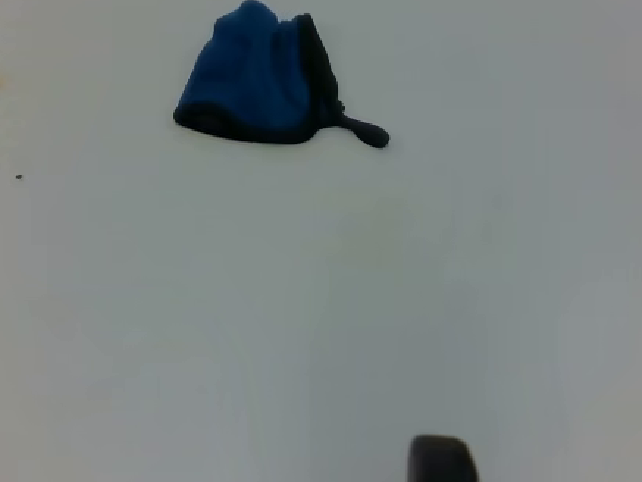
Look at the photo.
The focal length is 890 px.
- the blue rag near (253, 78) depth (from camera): 63 centimetres.
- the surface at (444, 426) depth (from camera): 51 centimetres.
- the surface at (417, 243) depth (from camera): 58 centimetres.
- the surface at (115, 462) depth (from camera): 49 centimetres.
